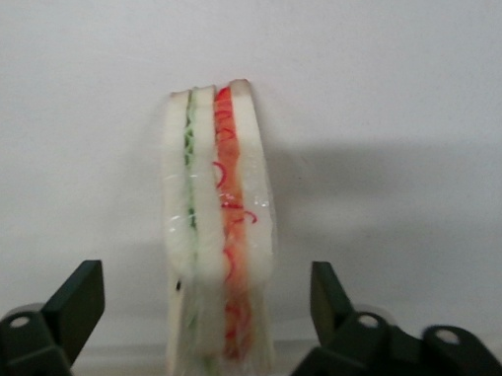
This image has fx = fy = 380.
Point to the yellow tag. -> Not found.
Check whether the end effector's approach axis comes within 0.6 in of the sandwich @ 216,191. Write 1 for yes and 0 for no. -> 0
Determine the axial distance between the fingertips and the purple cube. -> Not in frame.
